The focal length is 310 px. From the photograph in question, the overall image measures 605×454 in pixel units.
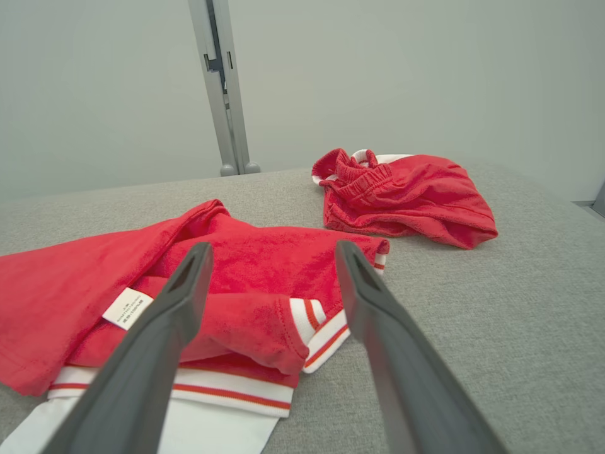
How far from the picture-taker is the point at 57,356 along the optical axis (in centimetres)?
17.3

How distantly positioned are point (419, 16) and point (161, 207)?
0.664m

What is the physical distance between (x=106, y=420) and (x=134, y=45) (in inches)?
31.50

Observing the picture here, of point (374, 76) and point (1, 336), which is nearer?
point (1, 336)

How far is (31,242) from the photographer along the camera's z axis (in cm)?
32.2

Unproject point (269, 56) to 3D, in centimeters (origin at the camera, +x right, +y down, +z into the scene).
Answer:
(-7.3, -38.0, 68.5)

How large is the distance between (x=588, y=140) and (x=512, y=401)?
0.959 meters

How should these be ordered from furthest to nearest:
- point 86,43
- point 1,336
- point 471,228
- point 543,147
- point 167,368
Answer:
1. point 543,147
2. point 86,43
3. point 471,228
4. point 1,336
5. point 167,368

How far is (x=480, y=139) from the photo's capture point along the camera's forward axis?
0.842m

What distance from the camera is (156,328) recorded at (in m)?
0.070

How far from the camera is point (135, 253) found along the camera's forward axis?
0.794 ft

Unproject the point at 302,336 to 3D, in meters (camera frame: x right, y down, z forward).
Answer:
(0.000, 0.053, 0.152)

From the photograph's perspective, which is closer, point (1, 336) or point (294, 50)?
point (1, 336)

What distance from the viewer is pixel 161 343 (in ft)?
0.220

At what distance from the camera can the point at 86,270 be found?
0.239 meters

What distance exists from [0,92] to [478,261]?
99.9 cm

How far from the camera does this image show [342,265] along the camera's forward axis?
101mm

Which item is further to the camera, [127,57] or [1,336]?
[127,57]

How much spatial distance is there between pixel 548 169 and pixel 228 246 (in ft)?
3.236

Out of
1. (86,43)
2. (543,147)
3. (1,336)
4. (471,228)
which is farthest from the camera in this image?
(543,147)

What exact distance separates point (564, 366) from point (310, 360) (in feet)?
0.529

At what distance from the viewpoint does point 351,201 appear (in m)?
0.318

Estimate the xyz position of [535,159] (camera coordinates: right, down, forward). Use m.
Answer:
(0.613, -0.179, 0.886)
